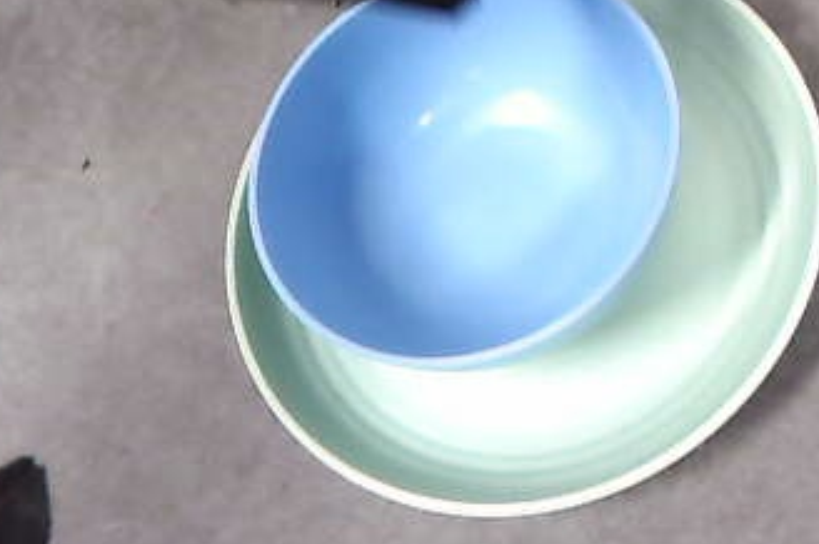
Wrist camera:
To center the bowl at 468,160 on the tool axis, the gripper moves 0.2 centimetres to the right and 5.1 centimetres down.
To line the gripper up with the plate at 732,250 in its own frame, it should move 8.5 centimetres to the right and 6.6 centimetres down.
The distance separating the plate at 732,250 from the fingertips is 24.9 centimetres.
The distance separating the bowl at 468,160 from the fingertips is 27.7 centimetres.
